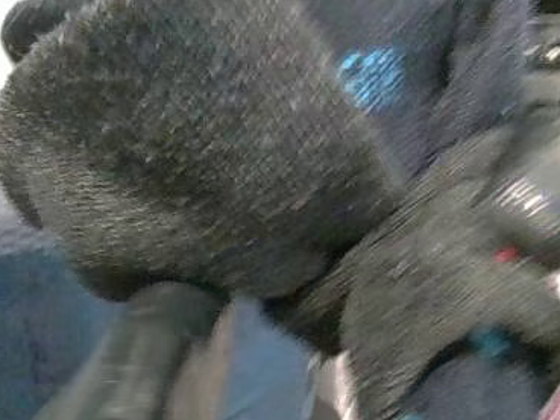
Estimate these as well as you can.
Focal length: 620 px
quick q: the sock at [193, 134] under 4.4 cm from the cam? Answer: nope
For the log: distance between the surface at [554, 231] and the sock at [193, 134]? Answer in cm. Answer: 5.1 cm
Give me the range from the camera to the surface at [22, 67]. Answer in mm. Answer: 87 mm
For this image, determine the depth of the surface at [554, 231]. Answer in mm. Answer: 84 mm
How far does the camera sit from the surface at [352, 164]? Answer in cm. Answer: 8.4 cm
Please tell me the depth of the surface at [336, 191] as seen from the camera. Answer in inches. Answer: 3.4 in
